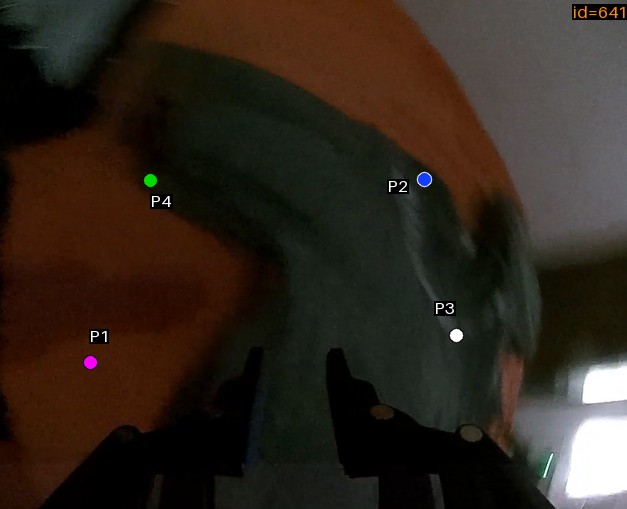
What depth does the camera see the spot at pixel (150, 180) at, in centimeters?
18.7cm.

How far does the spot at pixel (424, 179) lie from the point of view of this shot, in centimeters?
40.1cm.

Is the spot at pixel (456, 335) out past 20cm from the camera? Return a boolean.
True

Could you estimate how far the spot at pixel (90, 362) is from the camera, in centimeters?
13.8cm.

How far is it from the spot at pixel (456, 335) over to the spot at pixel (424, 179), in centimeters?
23.3cm.

